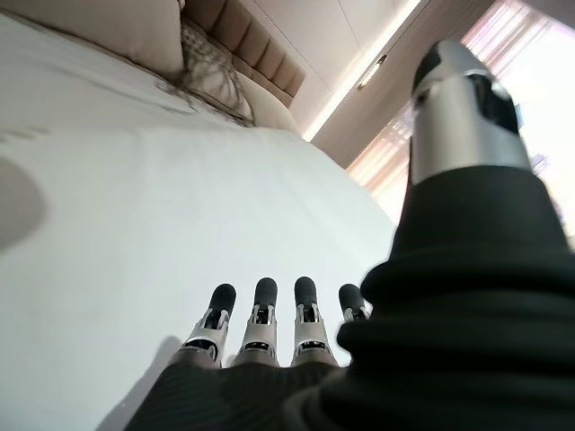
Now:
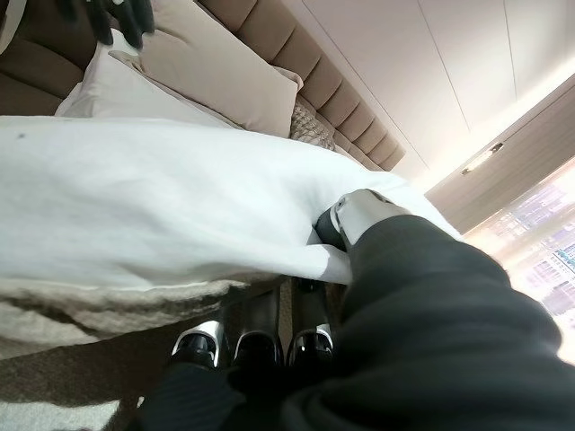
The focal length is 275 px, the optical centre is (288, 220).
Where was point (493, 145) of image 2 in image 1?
[379, 58]
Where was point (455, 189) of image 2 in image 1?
[354, 106]
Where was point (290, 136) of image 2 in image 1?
[185, 64]
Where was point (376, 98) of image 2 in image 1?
[268, 15]
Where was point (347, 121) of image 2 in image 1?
[242, 43]
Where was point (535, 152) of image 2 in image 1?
[413, 60]
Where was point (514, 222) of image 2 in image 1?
[403, 128]
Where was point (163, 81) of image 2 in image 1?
[15, 9]
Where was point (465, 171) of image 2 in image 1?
[360, 86]
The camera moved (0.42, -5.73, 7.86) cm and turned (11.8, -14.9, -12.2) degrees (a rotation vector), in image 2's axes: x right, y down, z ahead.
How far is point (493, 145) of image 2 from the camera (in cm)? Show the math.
Match in image 1: (379, 58)
Lens distortion: small
With the camera's turn undone = (379, 58) rotated by (-11.8, 14.9, 12.2) degrees = (484, 141)
Shift in x = 484 - 493 = -9 px, too small to triangulate
Depth by eye ~ 233.4 cm
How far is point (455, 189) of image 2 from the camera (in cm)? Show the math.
Match in image 1: (354, 106)
Lens distortion: small
With the camera's turn undone = (354, 106) rotated by (-11.8, 14.9, 12.2) degrees = (448, 184)
Shift in x = 448 - 455 = -7 px, too small to triangulate
Depth by eye ~ 247.9 cm
